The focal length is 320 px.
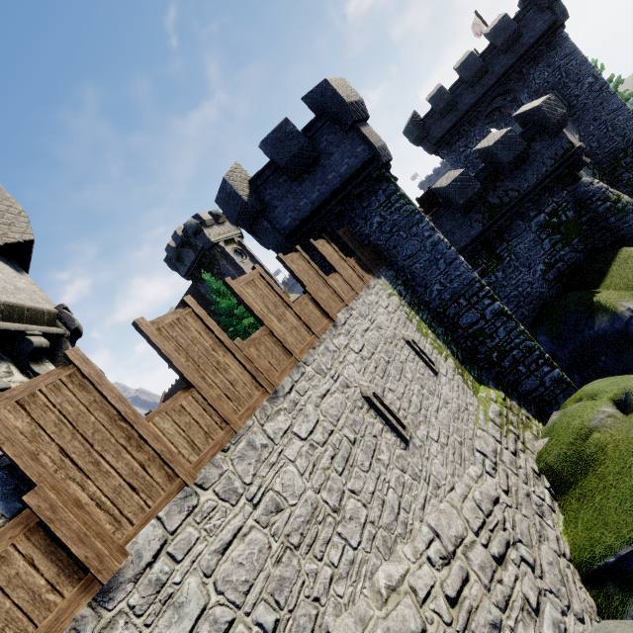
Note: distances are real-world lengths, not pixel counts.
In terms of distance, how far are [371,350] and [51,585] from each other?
6.89 m

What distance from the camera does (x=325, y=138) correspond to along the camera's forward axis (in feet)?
40.1

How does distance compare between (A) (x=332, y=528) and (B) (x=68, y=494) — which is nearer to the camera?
(B) (x=68, y=494)

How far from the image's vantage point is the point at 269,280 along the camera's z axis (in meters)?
7.13

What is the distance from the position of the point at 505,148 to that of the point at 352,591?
19395 mm

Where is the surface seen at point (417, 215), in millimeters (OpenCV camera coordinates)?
(4084, -4084, 12750)

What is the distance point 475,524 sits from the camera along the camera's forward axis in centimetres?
660

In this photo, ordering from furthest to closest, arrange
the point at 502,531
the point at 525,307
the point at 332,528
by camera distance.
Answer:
1. the point at 525,307
2. the point at 502,531
3. the point at 332,528

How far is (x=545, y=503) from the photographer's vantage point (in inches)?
344

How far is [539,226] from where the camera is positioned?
1756cm

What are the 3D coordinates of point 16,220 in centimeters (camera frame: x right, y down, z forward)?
(-539, -173, 569)

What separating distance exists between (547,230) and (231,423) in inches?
792

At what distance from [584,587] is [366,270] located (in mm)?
9751

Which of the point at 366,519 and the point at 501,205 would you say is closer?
the point at 366,519

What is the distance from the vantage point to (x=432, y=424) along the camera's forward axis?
8.25m

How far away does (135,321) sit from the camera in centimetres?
457

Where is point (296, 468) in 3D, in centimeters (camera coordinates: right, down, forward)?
(-32, 239, 498)

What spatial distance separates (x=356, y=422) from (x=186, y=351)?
142 inches

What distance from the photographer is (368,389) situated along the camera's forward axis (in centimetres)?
719

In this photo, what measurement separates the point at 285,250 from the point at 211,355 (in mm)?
8398

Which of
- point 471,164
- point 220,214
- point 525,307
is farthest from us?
point 220,214

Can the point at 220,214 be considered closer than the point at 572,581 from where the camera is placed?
No

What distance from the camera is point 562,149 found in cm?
1677
